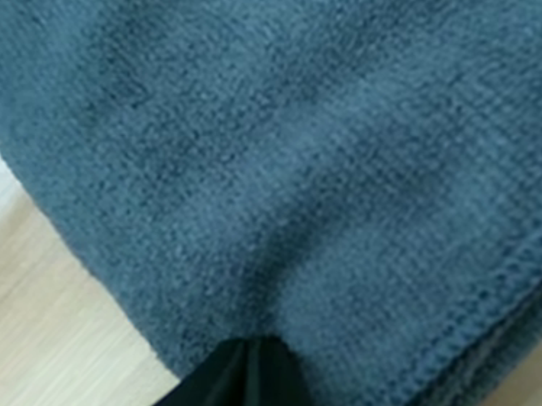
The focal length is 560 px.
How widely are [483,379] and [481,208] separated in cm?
3.4

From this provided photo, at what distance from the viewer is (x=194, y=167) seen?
0.397ft

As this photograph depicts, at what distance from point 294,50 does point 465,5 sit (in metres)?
0.034

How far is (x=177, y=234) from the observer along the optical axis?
0.389 feet

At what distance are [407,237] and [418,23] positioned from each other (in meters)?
0.041

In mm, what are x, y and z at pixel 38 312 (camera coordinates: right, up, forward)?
(-62, -29, 155)

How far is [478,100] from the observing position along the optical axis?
0.099 meters

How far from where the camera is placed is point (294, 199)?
0.109 metres

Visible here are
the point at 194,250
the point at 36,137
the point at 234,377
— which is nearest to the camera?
the point at 234,377

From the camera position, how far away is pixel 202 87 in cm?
12.3

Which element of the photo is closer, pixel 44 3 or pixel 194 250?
pixel 194 250

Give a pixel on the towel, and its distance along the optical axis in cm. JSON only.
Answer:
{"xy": [357, 92], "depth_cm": 10.8}

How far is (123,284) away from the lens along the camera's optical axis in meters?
0.124

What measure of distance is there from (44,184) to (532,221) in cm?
10.8

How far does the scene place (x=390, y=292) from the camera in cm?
9.9

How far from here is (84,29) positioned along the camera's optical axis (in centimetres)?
13.5

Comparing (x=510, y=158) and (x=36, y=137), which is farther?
(x=36, y=137)

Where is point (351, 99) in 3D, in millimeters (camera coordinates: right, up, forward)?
(16, 20, 108)
